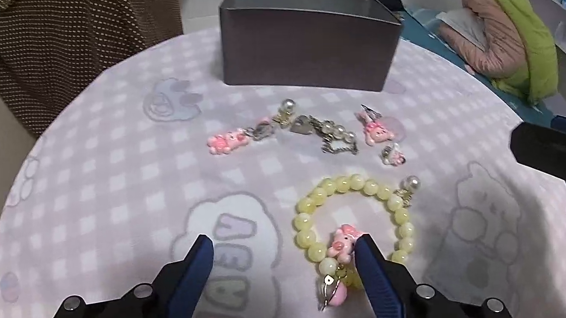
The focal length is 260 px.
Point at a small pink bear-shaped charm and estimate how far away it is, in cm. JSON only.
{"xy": [225, 143], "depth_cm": 16.4}
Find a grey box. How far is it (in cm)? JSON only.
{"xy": [296, 35], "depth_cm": 17.5}
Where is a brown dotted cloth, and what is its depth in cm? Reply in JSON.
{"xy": [116, 7], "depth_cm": 37.5}
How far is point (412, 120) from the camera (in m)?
0.200
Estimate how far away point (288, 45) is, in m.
0.181
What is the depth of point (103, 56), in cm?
42.9
